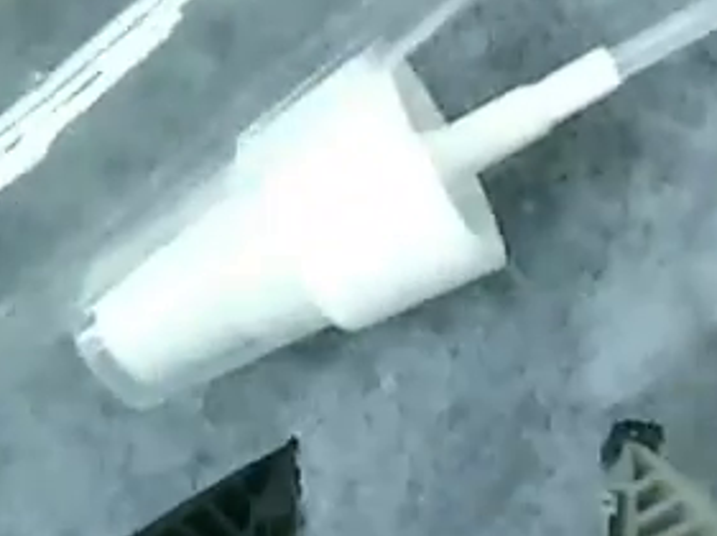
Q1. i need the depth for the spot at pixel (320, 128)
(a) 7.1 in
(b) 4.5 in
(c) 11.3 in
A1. (b)

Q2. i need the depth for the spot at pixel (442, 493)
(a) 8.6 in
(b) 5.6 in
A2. (b)

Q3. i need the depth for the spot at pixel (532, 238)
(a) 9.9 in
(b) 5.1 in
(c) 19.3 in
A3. (b)

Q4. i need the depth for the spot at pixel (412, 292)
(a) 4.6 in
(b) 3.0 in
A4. (a)

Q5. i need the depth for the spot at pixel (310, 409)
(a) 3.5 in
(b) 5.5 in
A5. (b)

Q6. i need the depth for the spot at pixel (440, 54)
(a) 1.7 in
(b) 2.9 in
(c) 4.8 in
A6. (c)

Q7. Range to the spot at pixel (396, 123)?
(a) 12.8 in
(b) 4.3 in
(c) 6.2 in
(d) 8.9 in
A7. (b)

